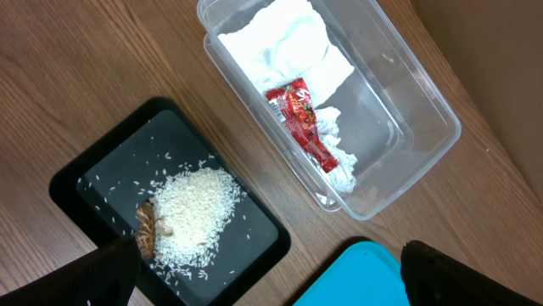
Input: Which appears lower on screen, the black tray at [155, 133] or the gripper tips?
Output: The gripper tips
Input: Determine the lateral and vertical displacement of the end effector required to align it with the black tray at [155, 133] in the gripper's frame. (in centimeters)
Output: Left: 16.4 centimeters, down: 7.0 centimeters
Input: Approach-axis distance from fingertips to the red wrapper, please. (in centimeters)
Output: 30.2 centimeters
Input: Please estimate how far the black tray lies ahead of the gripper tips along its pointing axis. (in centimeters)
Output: 28.6 centimeters
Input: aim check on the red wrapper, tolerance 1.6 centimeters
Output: No
